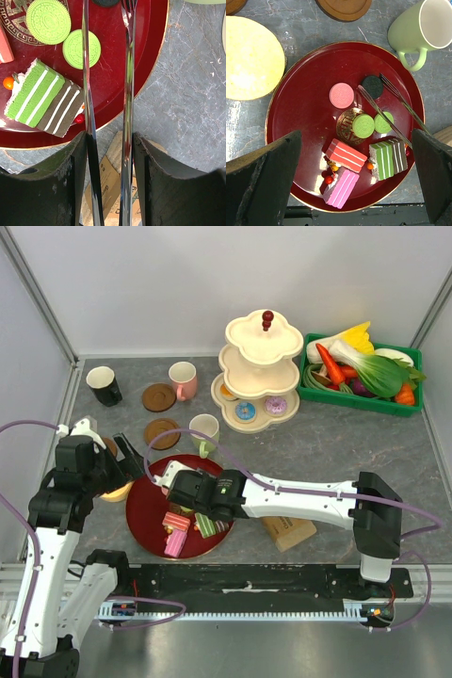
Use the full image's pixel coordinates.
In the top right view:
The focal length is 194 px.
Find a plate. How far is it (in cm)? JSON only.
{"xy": [301, 107], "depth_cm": 31.7}
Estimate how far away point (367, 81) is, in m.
0.352
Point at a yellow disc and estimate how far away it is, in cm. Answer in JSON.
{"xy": [237, 56], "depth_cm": 24.1}
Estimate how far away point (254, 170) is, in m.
0.083
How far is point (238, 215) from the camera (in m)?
0.073
